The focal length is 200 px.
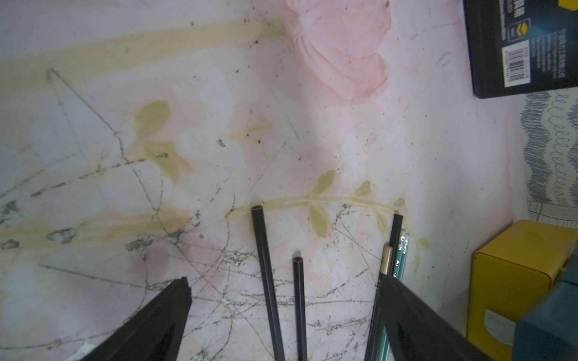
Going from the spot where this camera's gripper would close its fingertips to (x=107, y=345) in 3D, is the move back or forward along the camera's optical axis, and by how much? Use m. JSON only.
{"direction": "back", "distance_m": 0.035}

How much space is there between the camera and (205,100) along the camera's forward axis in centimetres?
10.9

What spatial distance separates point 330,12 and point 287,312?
8.05 inches

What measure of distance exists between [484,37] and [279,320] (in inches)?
13.50

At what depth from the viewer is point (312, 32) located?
138 mm

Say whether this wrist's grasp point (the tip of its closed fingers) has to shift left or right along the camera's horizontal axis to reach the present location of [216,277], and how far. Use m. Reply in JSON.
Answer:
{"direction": "left", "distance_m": 0.041}

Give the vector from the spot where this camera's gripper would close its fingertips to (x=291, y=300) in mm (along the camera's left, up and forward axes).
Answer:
(-5, -36, 54)

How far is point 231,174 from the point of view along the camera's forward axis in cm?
11.9

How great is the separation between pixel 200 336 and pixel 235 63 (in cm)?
15.0

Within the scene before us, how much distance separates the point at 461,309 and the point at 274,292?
35.1 cm

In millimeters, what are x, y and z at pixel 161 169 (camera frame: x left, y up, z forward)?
(62, 3, 102)

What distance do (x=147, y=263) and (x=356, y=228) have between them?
0.152 metres

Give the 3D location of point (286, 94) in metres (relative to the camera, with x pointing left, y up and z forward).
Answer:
(-0.001, 0.050, 0.133)

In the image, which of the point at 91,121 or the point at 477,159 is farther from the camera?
the point at 477,159

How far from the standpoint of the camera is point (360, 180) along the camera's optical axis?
17.4 centimetres

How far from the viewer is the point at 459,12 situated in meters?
0.229

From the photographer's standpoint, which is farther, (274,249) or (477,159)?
(477,159)

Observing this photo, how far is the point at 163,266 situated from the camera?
106mm

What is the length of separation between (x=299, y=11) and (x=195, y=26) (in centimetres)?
6.8

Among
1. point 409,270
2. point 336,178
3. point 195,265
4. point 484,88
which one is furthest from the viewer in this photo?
point 484,88

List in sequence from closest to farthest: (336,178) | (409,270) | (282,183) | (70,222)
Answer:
(70,222) → (282,183) → (336,178) → (409,270)

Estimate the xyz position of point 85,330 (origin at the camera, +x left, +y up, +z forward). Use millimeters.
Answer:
(91, -67, 93)

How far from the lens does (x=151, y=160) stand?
100 millimetres

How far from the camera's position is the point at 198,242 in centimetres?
11.4

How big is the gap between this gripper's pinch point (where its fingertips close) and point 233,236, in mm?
45

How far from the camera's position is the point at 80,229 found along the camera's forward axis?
8.9 centimetres

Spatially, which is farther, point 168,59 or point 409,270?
point 409,270
